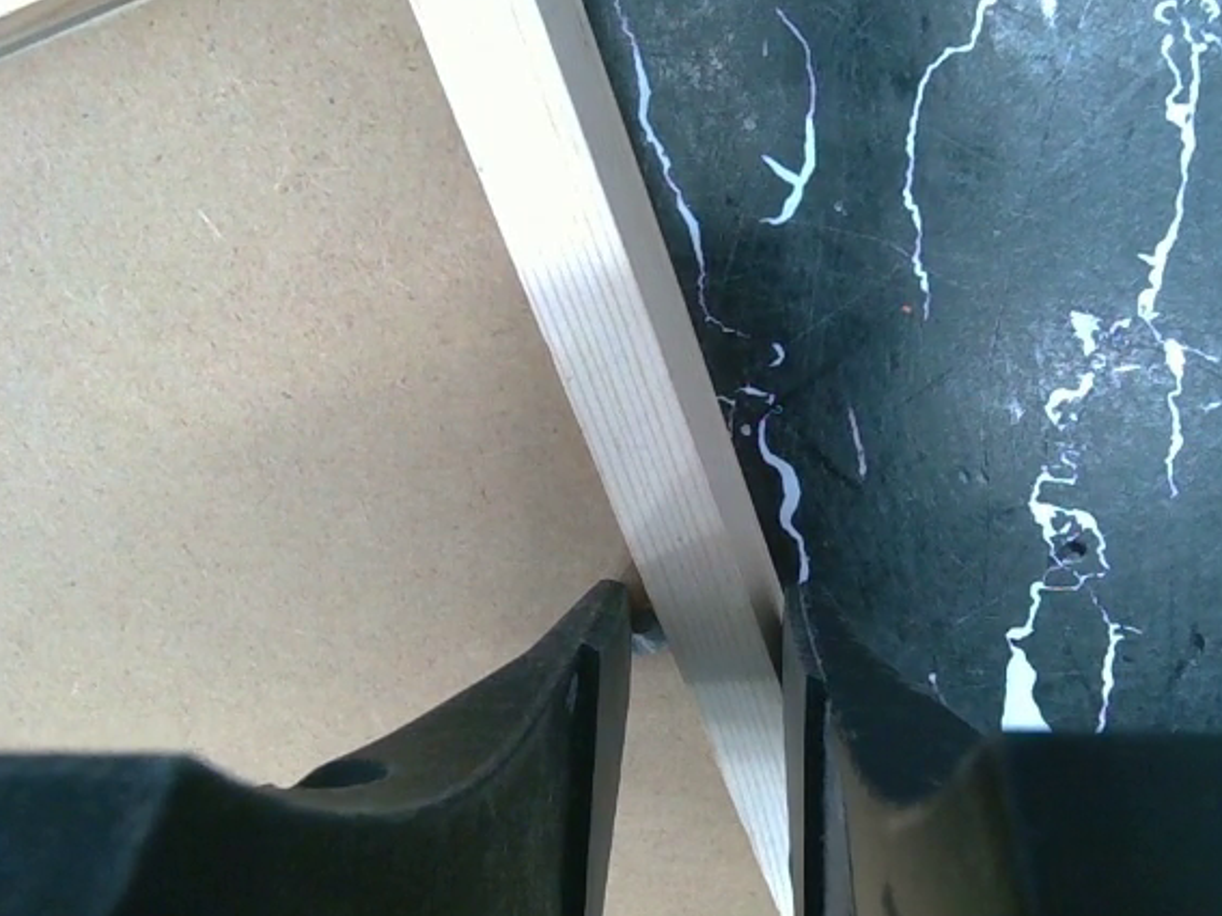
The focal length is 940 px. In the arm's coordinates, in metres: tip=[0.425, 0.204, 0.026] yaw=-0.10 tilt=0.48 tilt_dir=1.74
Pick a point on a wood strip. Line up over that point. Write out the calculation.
Wood strip: at (501, 18)
Where the gripper would land: (704, 602)
Offset right in the picture ≈ -0.023 m
Offset up in the picture ≈ 0.084 m
Picture right, in the arm's axes = (cos(yaw), sin(yaw)) = (cos(-0.10), sin(-0.10)) = (0.995, -0.100)
Picture up, in the arm's axes = (-sin(yaw), cos(yaw)) = (0.100, 0.995)
Move = offset right × picture right + offset up × picture up = -0.023 × (0.995, -0.100) + 0.084 × (0.100, 0.995) = (-0.014, 0.086) m
New position = tip + move = (0.425, 0.204) + (-0.014, 0.086) = (0.411, 0.290) m
Distance to move = √((-0.014)² + 0.086²) = 0.087 m
Already lined up (within 0.02 m)? 0.087 ≥ 0.02, so no
